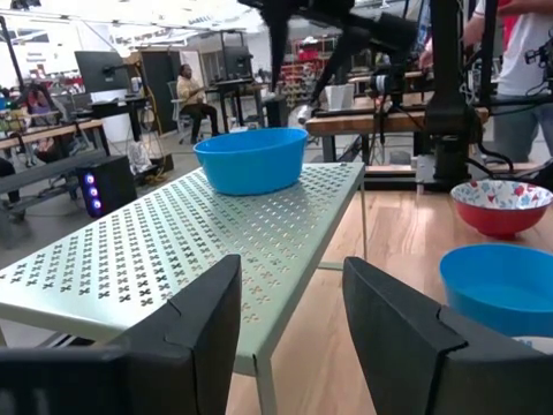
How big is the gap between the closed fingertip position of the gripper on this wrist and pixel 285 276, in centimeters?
11.0

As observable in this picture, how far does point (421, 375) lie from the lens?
0.218 feet

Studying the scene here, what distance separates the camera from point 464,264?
39.9cm

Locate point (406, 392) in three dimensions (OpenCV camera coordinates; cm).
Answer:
(2.5, 3.5, 7.1)

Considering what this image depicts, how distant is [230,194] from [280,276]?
180mm

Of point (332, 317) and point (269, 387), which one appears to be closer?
point (269, 387)

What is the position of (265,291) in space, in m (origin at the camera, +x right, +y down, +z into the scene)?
(-0.006, 0.046, 0.206)

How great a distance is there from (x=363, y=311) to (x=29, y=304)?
20.9cm

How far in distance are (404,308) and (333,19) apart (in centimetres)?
35.6

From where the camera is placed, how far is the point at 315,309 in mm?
390

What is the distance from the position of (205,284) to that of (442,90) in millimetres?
629

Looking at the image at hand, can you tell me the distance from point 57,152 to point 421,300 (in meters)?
3.879

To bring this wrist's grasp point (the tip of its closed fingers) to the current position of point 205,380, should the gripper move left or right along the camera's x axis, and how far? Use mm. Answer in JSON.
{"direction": "left", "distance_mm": 19}

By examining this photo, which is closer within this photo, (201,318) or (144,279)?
(201,318)

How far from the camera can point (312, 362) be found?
0.321m

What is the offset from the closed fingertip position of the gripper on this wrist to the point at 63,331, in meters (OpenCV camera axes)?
(-0.125, 0.049, 0.093)

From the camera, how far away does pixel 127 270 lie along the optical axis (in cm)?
24.3

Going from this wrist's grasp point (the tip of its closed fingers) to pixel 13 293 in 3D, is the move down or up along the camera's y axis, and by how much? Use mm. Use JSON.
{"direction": "down", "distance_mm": 34}

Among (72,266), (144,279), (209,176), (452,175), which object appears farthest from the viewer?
(452,175)

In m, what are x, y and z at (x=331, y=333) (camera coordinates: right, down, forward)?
(0.051, 0.119, 0.353)

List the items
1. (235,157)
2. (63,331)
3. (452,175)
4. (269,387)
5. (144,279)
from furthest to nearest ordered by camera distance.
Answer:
(452,175), (235,157), (144,279), (63,331), (269,387)

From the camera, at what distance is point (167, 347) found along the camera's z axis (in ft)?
0.183

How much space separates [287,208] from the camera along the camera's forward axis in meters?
0.325

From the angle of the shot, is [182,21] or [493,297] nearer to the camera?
[493,297]

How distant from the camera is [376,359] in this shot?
0.084 meters

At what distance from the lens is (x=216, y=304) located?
7.2cm

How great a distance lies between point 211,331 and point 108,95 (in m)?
3.824
